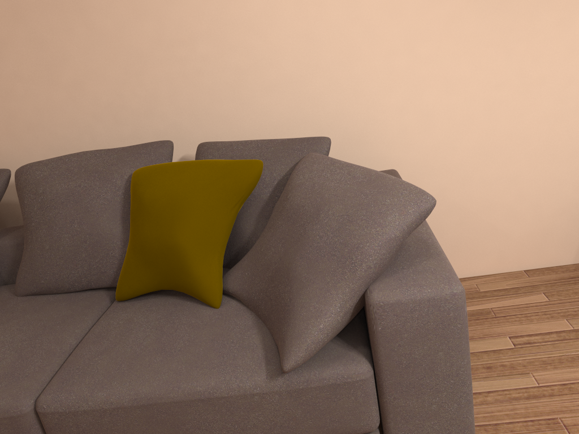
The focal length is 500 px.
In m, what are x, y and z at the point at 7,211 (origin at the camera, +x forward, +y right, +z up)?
(2.88, -1.62, 0.03)

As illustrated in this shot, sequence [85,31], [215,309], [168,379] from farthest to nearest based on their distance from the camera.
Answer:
[85,31] → [215,309] → [168,379]

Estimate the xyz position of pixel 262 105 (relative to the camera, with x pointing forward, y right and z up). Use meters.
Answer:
(2.59, -0.14, 0.57)

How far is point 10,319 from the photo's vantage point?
6.56 feet

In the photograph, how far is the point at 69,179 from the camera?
2.17 meters

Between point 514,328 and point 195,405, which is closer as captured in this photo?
point 195,405

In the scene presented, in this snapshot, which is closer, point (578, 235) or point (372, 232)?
point (372, 232)

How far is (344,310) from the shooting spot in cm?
137

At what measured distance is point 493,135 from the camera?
101 inches

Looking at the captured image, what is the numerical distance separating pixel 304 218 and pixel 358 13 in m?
1.34

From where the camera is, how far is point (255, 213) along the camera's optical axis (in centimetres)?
197

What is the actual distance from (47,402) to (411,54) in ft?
6.97

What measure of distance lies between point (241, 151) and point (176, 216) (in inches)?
18.8

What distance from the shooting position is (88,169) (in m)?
2.19

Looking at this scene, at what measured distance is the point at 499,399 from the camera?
193cm

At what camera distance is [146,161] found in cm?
221

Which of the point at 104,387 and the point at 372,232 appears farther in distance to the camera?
the point at 104,387

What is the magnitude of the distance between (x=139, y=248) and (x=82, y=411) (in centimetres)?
63

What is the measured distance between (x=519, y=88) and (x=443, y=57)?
16.3 inches

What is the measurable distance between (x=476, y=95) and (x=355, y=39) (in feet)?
2.19

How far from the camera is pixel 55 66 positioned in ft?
8.48

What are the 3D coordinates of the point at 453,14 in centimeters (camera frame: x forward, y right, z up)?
(239, 78, 97)

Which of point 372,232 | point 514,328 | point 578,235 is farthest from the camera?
point 578,235
